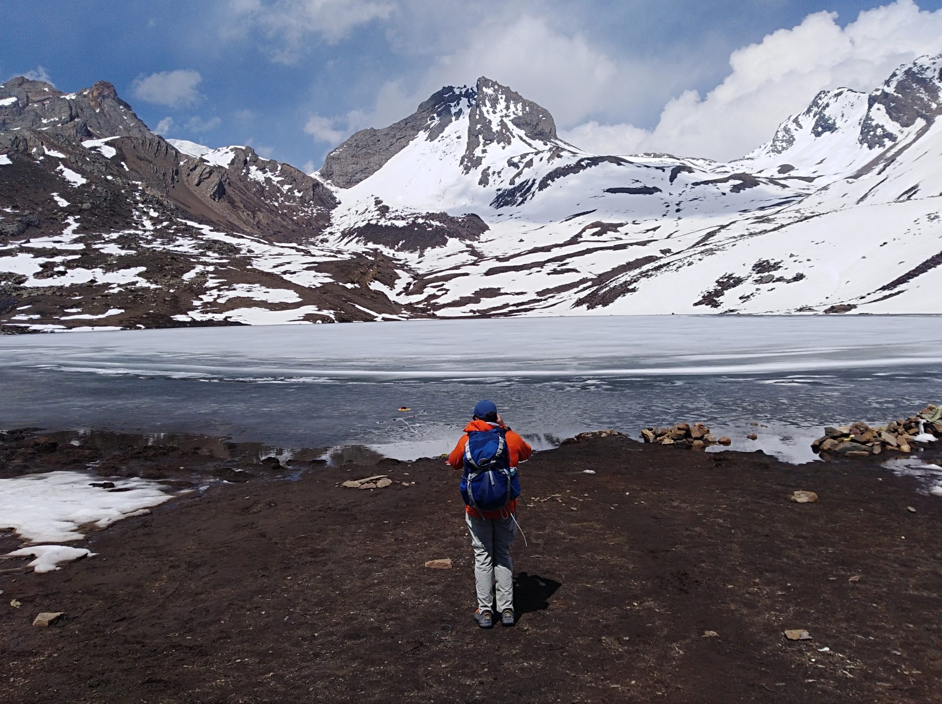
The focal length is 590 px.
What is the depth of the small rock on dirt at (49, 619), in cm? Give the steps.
Endpoints: (32, 625), (63, 613)
Actual size ≈ 41.2 cm
Apparent size = √((63 - 32)² + (625 - 613)²) = 33 px
Distance from the camera = focal length · actual size / apparent size = 590 · 41.2 / 33 = 736.6 cm
